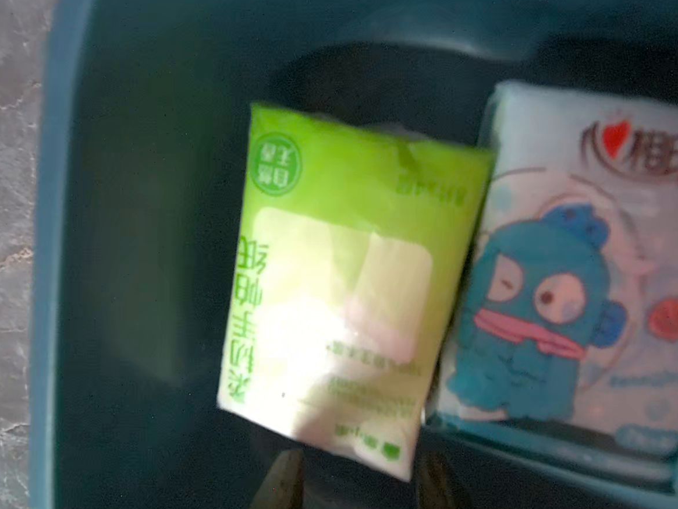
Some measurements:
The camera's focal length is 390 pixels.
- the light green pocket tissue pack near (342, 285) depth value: 3.3 in
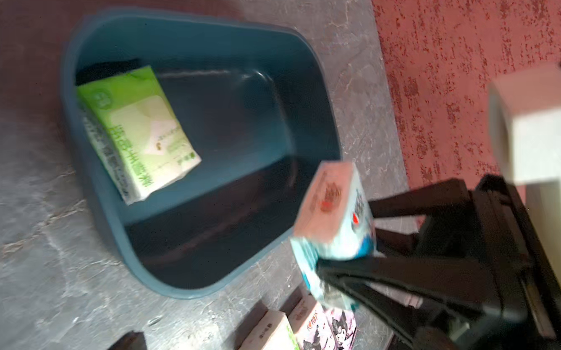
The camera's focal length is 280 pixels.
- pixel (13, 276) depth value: 6.2 in
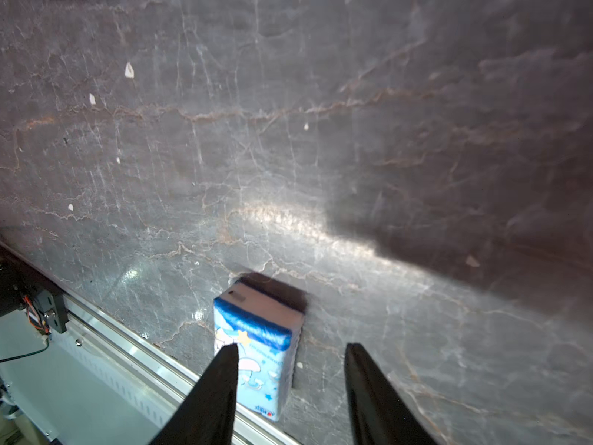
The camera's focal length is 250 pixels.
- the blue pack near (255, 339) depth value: 5.7 in
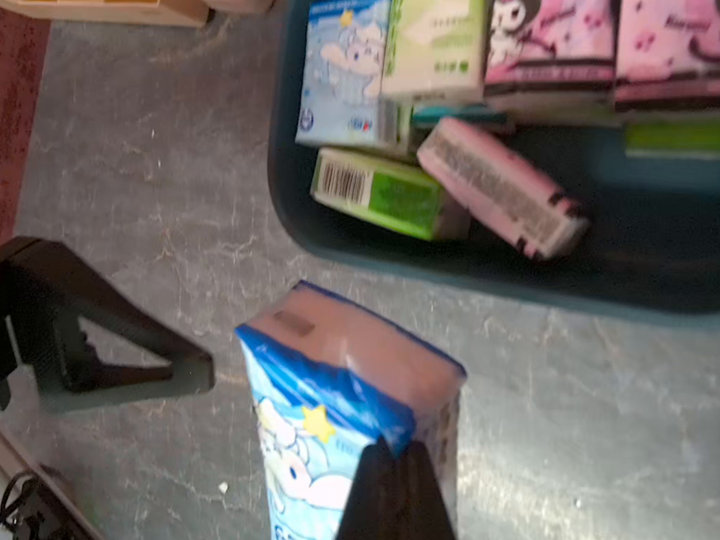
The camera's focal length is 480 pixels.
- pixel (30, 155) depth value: 22.0 in
